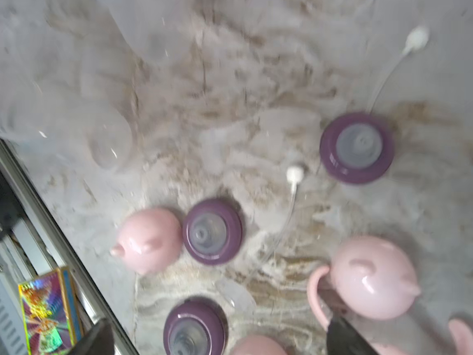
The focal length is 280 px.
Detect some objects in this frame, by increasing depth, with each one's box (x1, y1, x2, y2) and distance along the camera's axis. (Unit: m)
- pink bottle cap: [310, 236, 421, 327]; 0.230 m
- pink bottle cap: [111, 208, 182, 275]; 0.279 m
- clear silicone disc: [215, 277, 256, 313]; 0.298 m

